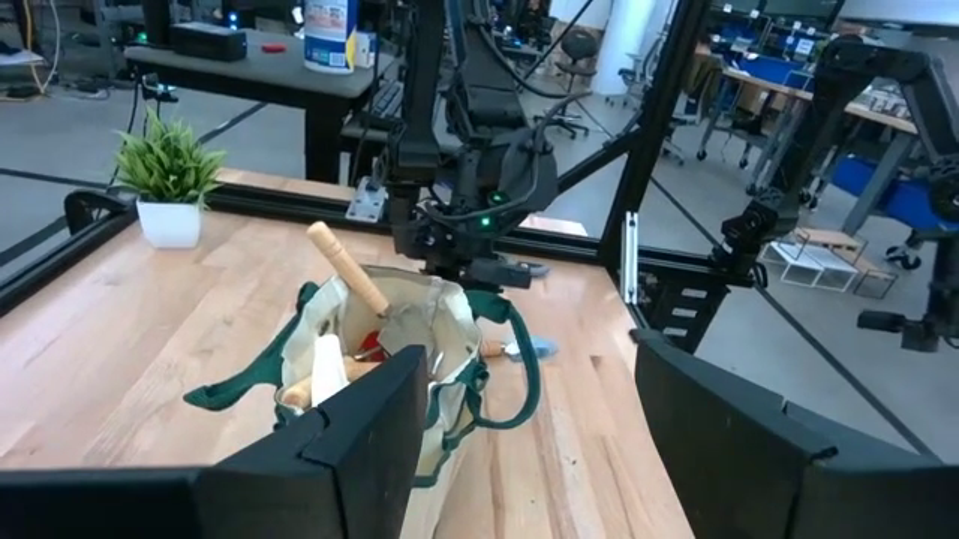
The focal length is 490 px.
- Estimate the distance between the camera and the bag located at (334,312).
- From the look of it, the bag located at (334,312) is 15.1 inches from the camera.
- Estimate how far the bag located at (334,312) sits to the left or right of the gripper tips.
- In the left-right direction, the bag located at (334,312) is displaced from the claw by 5.1 inches to the left.
